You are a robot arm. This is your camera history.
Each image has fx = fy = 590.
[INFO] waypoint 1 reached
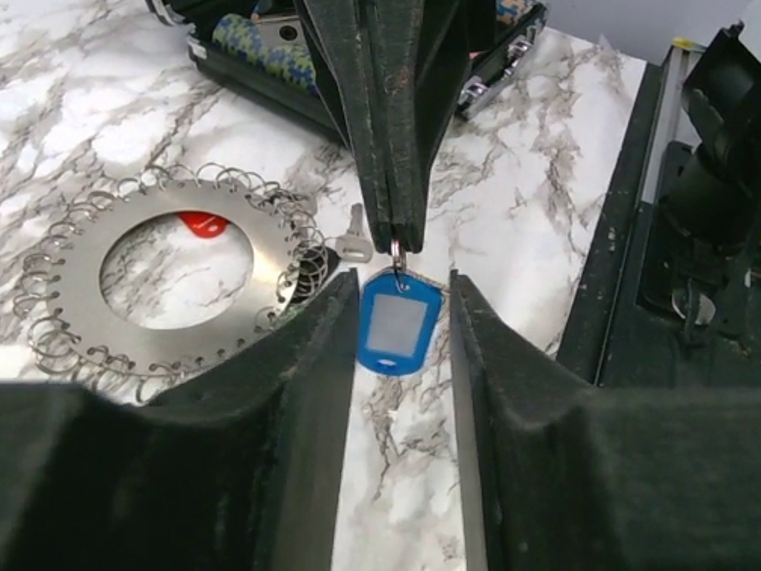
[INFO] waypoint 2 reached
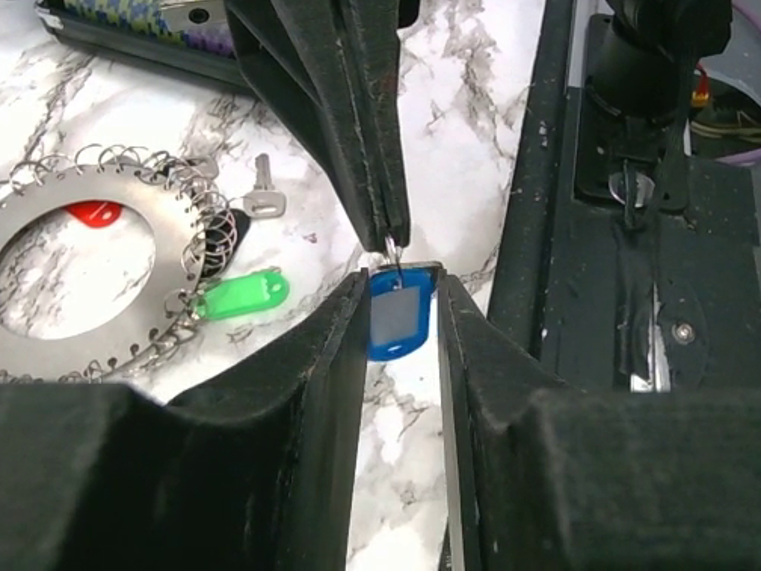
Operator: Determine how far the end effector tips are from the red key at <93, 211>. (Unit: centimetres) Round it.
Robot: 28 cm.
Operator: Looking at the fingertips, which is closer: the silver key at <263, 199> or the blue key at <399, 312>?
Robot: The blue key.
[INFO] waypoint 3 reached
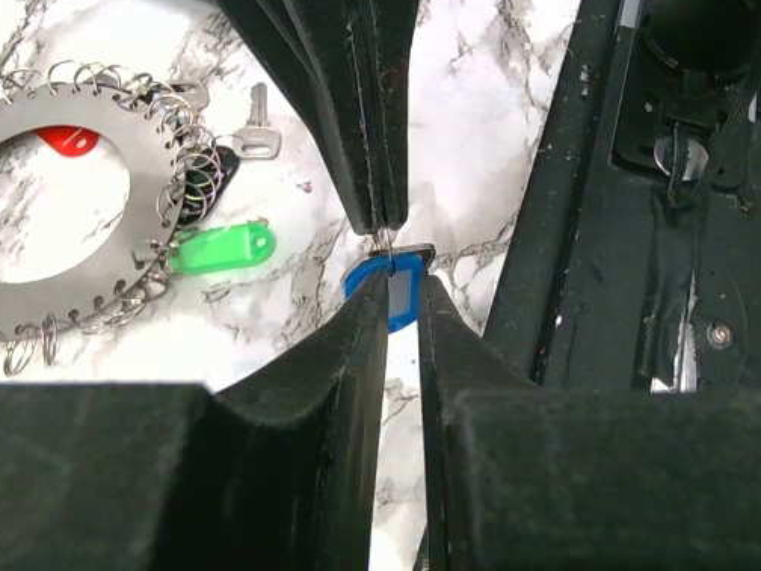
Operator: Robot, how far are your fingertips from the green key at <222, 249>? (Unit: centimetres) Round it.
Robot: 16 cm.
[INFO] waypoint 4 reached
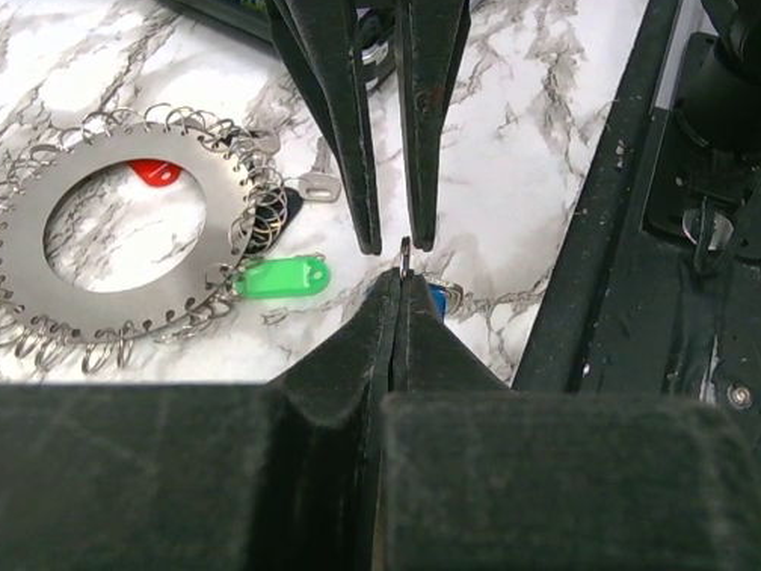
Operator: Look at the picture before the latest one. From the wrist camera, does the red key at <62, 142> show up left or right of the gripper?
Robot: Left.
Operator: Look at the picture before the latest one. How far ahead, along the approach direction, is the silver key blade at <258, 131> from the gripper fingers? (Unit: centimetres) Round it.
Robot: 16 cm.
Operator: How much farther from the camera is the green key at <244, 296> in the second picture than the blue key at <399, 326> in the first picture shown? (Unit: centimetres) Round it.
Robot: 16 cm.
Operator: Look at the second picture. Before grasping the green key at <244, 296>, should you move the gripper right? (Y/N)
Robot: N.
